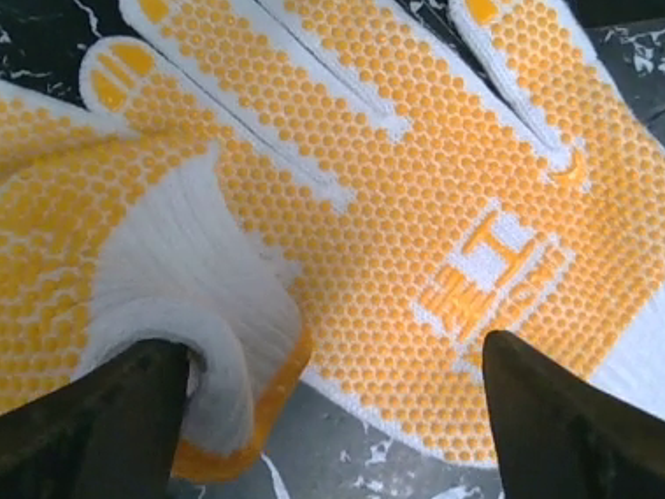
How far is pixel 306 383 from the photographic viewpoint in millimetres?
209

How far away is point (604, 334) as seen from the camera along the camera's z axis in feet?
0.683

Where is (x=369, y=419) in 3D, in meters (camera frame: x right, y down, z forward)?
(0.011, 0.050, 0.201)

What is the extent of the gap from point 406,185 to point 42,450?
0.140 meters

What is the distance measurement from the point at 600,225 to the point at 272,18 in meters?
0.116

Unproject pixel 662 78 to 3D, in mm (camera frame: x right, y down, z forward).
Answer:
(105, -55, 218)

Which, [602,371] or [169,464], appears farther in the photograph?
[602,371]

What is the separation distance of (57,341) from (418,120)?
0.116m

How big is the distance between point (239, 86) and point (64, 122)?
0.049 meters

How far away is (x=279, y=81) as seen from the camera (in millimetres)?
197

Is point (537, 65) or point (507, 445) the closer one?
point (507, 445)

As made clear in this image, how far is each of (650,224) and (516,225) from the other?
4.0cm

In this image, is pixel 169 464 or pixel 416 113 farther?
pixel 416 113

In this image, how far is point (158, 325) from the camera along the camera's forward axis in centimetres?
13.8

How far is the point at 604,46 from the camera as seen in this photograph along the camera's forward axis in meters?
0.216

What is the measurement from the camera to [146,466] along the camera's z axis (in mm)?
117

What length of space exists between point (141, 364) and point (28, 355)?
4.3 cm

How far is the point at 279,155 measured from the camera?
19.8 cm

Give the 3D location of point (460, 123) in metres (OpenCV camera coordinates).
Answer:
(0.038, -0.037, 0.204)

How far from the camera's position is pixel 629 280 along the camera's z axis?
0.208 metres

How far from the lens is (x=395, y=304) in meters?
0.204
